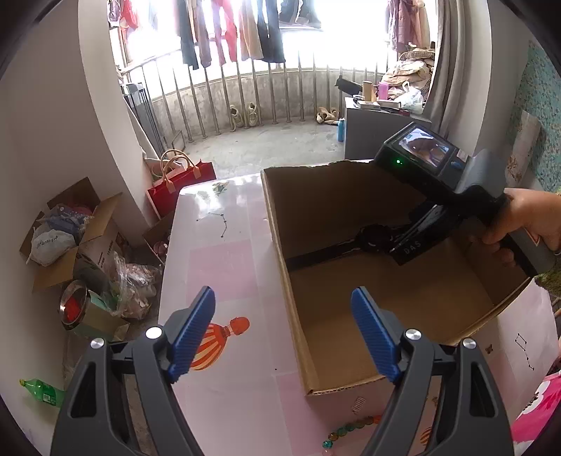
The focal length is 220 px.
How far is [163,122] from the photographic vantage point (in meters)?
1.90

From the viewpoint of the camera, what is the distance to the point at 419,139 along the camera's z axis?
0.18m

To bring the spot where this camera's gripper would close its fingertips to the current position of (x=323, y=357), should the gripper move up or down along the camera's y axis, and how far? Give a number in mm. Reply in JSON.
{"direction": "down", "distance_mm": 92}

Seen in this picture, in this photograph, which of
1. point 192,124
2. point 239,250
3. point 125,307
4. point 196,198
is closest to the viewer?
point 239,250

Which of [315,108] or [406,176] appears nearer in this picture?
[406,176]

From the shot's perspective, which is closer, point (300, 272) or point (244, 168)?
point (300, 272)

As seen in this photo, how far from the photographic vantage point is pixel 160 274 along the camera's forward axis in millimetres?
864

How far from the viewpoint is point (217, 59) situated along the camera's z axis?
4.323 ft

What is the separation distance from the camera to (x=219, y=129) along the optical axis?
2175mm

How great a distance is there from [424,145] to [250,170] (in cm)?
146.3

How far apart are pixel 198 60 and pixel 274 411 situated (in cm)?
199.3

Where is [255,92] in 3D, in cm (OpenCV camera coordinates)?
(-27.4, -155.3, 195.2)

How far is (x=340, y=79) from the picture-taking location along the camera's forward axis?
1.46 m

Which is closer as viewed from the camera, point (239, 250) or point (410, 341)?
point (410, 341)

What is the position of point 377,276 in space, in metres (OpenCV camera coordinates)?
(0.126, 0.052, 0.256)

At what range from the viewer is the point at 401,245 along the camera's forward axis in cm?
19.9

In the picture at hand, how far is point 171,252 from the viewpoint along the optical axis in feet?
1.05

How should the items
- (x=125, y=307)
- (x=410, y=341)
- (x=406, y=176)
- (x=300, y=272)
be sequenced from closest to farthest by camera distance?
(x=410, y=341) → (x=406, y=176) → (x=300, y=272) → (x=125, y=307)

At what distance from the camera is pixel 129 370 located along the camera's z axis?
5.3 cm

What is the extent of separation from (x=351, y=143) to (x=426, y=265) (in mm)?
1212

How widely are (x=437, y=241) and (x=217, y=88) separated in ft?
7.94

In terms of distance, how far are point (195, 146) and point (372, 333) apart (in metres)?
2.42

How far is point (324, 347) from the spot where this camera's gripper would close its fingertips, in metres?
0.12

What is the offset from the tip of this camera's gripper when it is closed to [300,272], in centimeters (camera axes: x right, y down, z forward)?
(2.6, 1.2, 14.3)

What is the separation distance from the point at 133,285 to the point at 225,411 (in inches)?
30.07

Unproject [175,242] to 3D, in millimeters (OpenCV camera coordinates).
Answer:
(-176, 12, 334)

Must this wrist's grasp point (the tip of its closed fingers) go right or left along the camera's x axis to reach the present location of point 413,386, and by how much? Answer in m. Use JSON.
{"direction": "right", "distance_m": 0.038}
